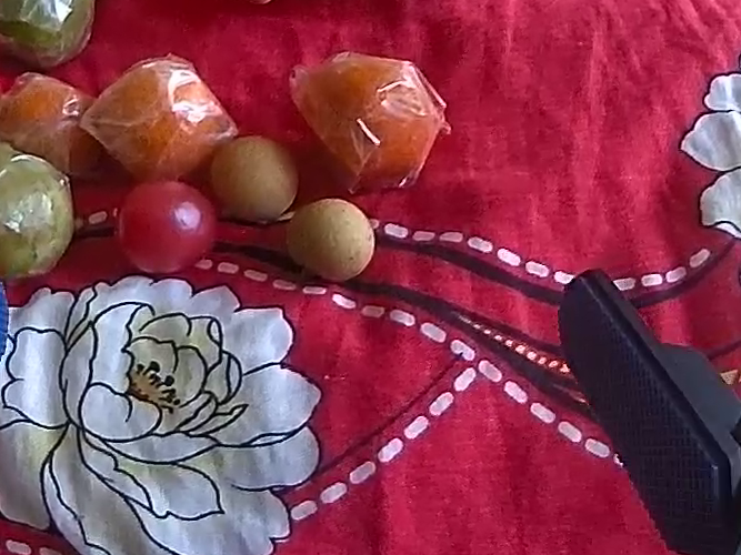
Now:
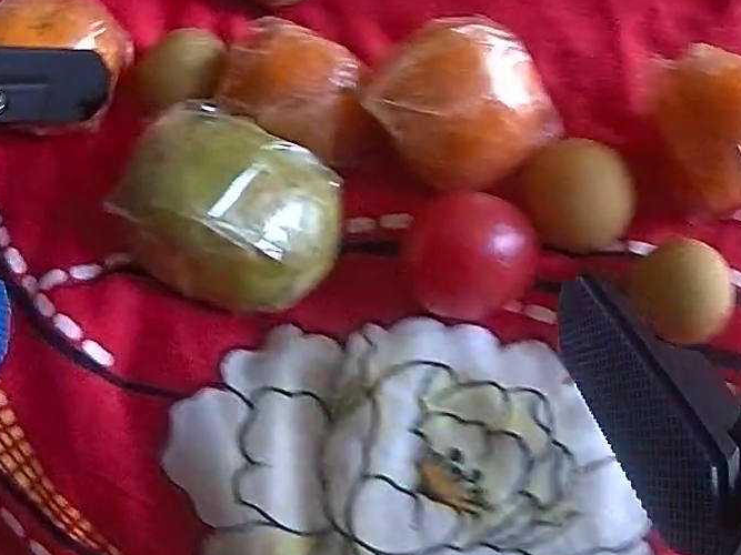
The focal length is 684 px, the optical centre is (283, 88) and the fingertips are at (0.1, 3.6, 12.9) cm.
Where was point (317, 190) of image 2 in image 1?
[49, 186]
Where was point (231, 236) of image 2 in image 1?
out of view
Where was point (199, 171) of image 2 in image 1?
out of view
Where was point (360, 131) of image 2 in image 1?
[87, 147]
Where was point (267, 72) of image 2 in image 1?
[20, 111]
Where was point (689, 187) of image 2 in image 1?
[338, 163]
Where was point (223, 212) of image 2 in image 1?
out of view
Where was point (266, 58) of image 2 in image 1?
[19, 101]
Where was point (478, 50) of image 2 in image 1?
[159, 78]
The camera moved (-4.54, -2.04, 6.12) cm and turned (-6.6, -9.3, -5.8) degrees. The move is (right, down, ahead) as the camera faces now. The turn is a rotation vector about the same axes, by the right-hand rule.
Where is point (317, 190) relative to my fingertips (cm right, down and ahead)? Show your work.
Match in image 1: (49, 186)
Lens distortion: too large to triangulate
Depth by eye: about 13.9 cm
Right of the camera = (x - centre x) * depth / focal length = (317 - 283) * 13.9 / 684 = 0.7 cm
Down from the camera = (y - centre y) * depth / focal length = (190 - 88) * 13.9 / 684 = 2.1 cm
From the fingertips = (right, down, depth) - fingertips = (0.7, 2.1, 13.9) - (0.1, 3.6, 12.9) = (0.6, -1.5, 1.0) cm
Is that point where the fingertips would close? maybe
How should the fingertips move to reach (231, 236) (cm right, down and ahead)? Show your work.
Match in image 1: out of view, so can't triangulate
Depth by eye: about 13.1 cm
Right of the camera = (x - centre x) * depth / focal length = (231 - 283) * 13.1 / 684 = -1.0 cm
Down from the camera = (y - centre y) * depth / focal length = (236 - 88) * 13.1 / 684 = 2.8 cm
From the fingertips = (right, down, depth) - fingertips = (-1.0, 2.8, 13.1) - (0.1, 3.6, 12.9) = (-1.1, -0.8, 0.2) cm
Is that point where the fingertips would close? yes
